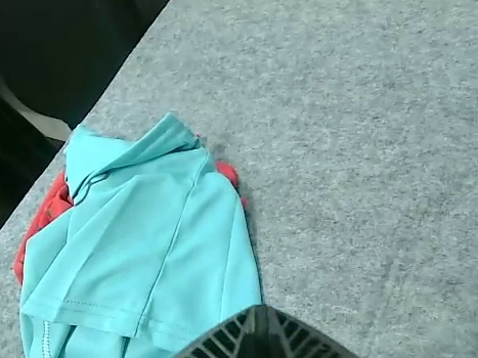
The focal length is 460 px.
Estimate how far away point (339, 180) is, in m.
0.368
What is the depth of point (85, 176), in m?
0.370
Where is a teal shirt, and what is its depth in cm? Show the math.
Position in the image: (133, 269)
Edge pixels: (20, 292), (259, 277)
Apparent size = √((259 − 20)² + (292 − 277)²) = 239 px
True size ≈ 17.5 cm
Depth = focal length × true size / apparent size = 460 × 17.5 / 239 = 33.7 cm
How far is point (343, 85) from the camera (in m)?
0.416
